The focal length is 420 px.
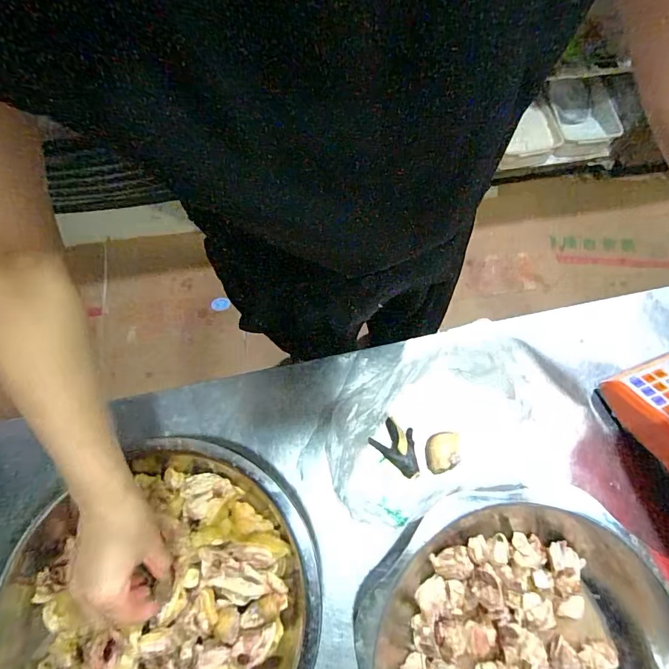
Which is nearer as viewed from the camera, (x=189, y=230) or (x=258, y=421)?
(x=258, y=421)

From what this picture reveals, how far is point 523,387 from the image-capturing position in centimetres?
52.8

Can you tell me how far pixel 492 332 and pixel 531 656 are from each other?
14.51 inches

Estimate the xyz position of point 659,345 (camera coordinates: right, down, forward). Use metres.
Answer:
(0.467, 0.017, 0.569)

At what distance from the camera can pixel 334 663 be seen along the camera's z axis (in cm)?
49.2

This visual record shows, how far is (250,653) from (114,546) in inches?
7.49

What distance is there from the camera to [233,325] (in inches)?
62.97

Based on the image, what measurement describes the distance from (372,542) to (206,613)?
0.194 m

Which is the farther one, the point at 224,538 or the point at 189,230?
the point at 189,230

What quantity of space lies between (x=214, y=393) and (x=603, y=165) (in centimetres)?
154.0

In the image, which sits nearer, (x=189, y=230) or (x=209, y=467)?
(x=209, y=467)

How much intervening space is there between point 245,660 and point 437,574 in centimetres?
21.8

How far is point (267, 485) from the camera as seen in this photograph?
0.468m

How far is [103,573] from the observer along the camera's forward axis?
38.0cm

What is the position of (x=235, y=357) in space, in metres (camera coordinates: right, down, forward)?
(-0.349, 0.081, 1.552)

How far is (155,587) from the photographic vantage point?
1.534 ft

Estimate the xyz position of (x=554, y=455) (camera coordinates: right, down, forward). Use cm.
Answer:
(28.7, 15.8, 53.1)

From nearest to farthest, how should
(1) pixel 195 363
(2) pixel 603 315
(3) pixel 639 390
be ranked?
1. (3) pixel 639 390
2. (2) pixel 603 315
3. (1) pixel 195 363

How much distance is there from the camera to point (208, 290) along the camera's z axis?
1.597 m

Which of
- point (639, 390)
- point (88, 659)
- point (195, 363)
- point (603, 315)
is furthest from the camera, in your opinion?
point (195, 363)

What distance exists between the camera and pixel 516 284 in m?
1.456

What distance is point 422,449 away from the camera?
54.2 centimetres

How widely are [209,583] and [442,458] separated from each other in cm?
29.2
